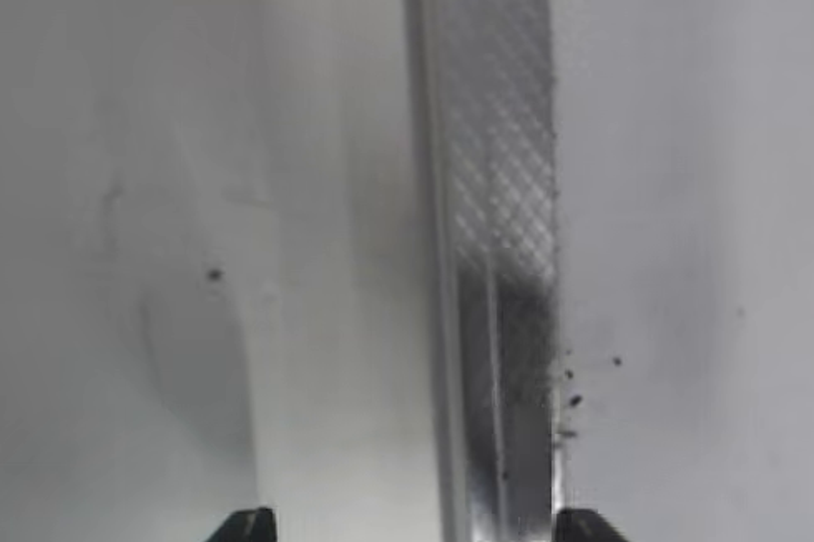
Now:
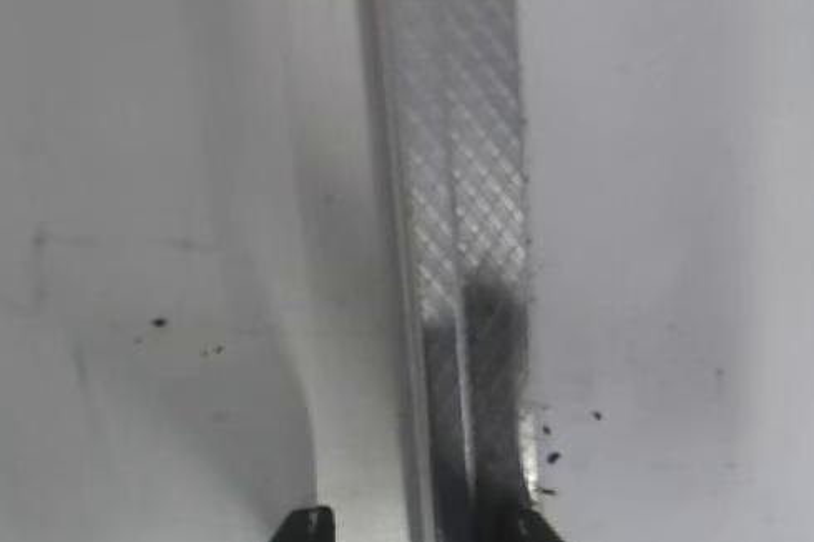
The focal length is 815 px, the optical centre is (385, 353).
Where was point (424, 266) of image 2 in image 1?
[453, 221]
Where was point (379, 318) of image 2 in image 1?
[412, 271]
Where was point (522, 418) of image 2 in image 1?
[547, 362]
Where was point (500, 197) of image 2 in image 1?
[524, 155]
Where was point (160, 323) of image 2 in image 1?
[215, 275]
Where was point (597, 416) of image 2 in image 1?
[616, 362]
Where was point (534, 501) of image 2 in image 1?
[555, 443]
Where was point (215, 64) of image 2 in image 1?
[262, 35]
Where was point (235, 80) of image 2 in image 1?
[280, 50]
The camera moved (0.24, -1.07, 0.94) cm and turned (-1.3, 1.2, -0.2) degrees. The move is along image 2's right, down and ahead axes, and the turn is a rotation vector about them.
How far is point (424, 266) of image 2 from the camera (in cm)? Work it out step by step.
Match in image 1: (453, 221)
Lens distortion: small
Without the rotation = (453, 221) rotated by (1.3, -1.2, 0.2) degrees = (437, 202)
Disparity in y = 202 − 266 = -64 px
Pixels from centre = 202 − 353 = -151 px
Depth = (focal length × move down − pixels from centre × move ahead) / disparity = (815 × (-1.07) − (-151) × 0.94) / (-64) = (-872.05 − (-141.94)) / (-64) = -730.11 / (-64) = 11.4 cm
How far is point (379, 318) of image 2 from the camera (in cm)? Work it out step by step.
Match in image 1: (412, 271)
Lens distortion: small
Without the rotation = (412, 271) rotated by (1.3, -1.2, 0.2) degrees = (395, 252)
Disparity in y = 252 − 318 = -66 px
Pixels from centre = 252 − 353 = -101 px
Depth = (focal length × move down − pixels from centre × move ahead) / disparity = (815 × (-1.07) − (-101) × 0.94) / (-66) = (-872.05 − (-94.94)) / (-66) = -777.11 / (-66) = 11.8 cm
